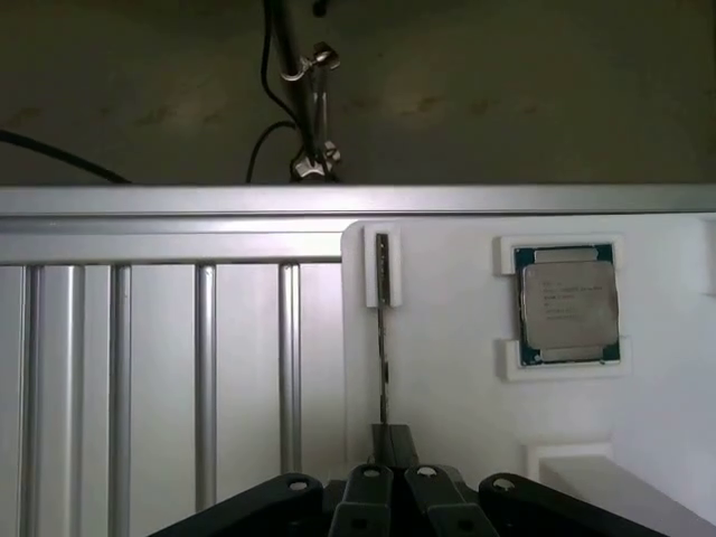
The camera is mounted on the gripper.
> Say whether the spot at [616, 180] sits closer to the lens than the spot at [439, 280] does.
no
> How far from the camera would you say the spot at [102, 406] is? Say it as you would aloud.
twenty centimetres
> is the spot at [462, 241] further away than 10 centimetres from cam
yes
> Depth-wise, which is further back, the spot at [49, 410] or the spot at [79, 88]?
the spot at [79, 88]
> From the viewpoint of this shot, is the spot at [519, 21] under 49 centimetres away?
no
